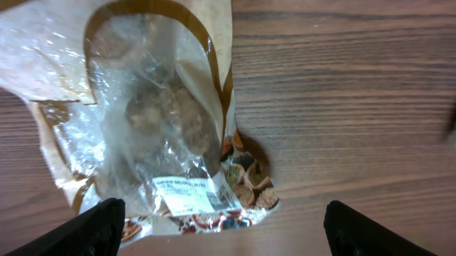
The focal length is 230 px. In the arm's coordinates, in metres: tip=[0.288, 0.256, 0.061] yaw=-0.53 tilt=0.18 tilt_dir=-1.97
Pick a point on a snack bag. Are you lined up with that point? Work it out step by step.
Snack bag: at (151, 98)
Where the gripper would land: (224, 145)
Offset right in the picture ~ -0.037 m
Offset up in the picture ~ 0.026 m
Picture right, in the arm's axes = (cos(yaw), sin(yaw)) = (cos(-0.53), sin(-0.53)) = (0.863, -0.506)
Picture up, in the arm's axes = (-sin(yaw), cos(yaw)) = (0.506, 0.863)
Move = offset right * picture right + offset up * picture up = -0.037 * (0.863, -0.506) + 0.026 * (0.506, 0.863) = (-0.019, 0.041) m
New position = tip + move = (0.288, 0.256) + (-0.019, 0.041) = (0.269, 0.297) m
Length of the move = sqrt((-0.019)**2 + 0.041**2) = 0.045 m
Lined up (within 0.02 m)? 0.045 >= 0.02, so no
